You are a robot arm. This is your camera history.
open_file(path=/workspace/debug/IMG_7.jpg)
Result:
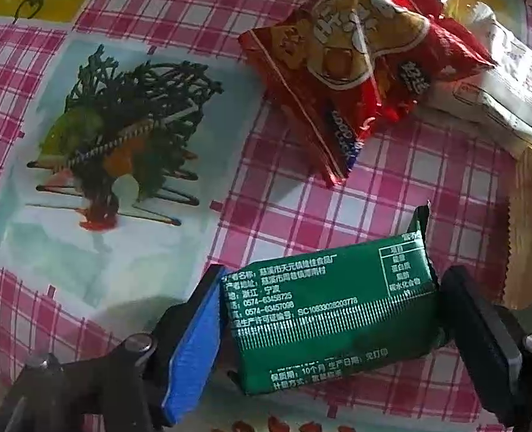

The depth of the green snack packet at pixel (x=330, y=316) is 11 centimeters.
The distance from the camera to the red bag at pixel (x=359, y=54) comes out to 11 centimeters.
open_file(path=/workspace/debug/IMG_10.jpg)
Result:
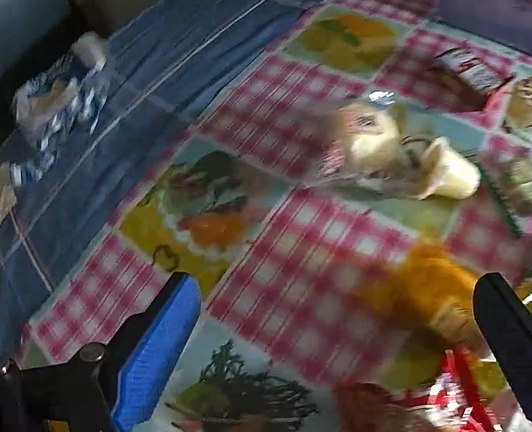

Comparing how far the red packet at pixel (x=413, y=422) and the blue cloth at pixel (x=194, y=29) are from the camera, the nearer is the red packet.
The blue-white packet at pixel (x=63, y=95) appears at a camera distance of 38 centimeters.
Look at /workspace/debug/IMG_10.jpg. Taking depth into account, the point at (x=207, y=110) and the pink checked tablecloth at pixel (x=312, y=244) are 18 centimeters apart.
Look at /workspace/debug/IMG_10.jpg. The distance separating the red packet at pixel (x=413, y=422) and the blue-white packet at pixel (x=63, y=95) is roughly 46 centimeters.
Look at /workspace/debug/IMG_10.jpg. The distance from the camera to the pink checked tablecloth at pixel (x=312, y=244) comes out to 26 centimeters.
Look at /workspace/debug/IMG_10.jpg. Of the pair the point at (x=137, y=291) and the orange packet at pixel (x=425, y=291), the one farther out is the point at (x=137, y=291).
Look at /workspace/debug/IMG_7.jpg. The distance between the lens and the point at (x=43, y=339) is 14 centimeters.
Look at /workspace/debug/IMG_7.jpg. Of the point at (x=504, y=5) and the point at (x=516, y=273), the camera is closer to the point at (x=516, y=273).
